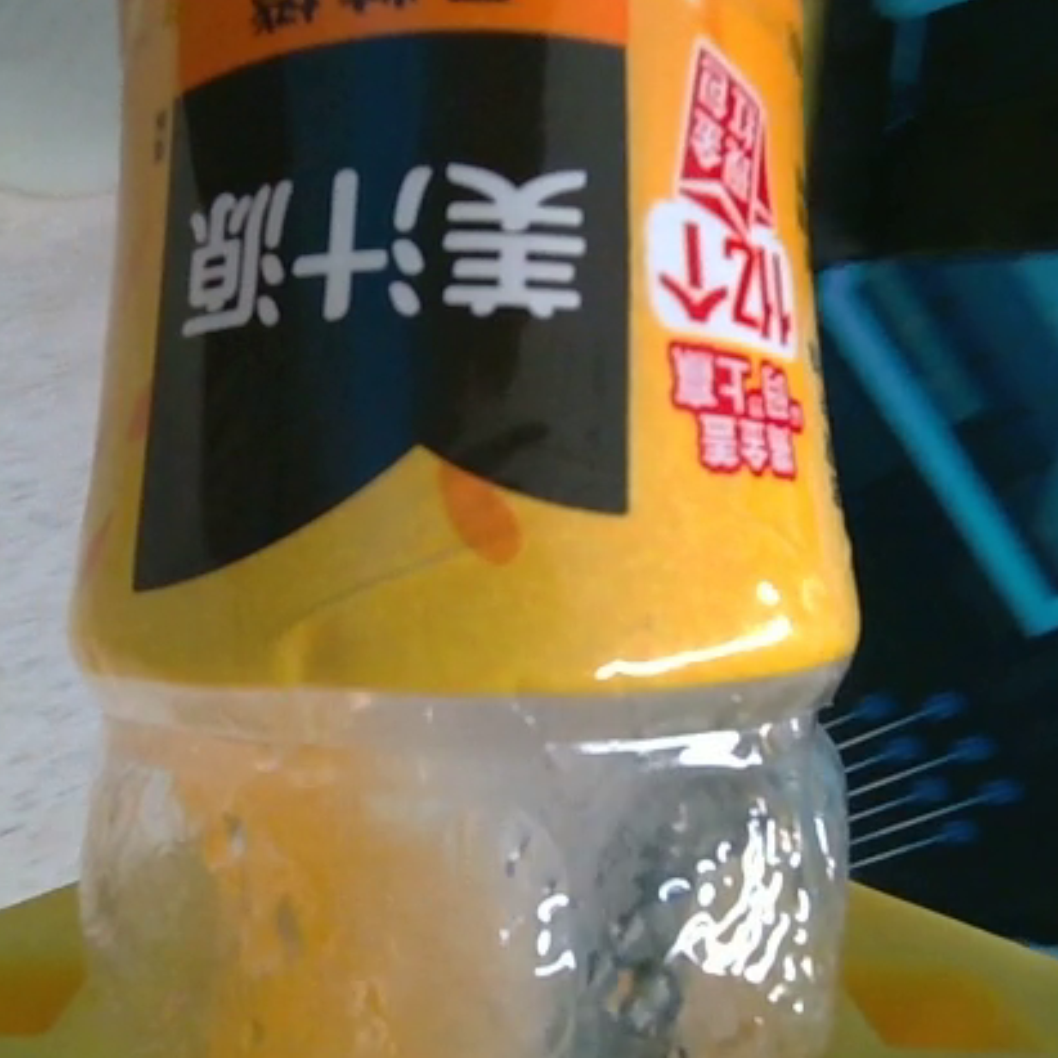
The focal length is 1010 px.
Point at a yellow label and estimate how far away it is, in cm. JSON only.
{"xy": [467, 408], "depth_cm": 5.4}
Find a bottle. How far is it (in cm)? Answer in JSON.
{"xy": [467, 626], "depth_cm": 5.2}
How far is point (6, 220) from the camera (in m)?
0.403
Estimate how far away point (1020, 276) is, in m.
0.528
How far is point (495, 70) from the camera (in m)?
0.056
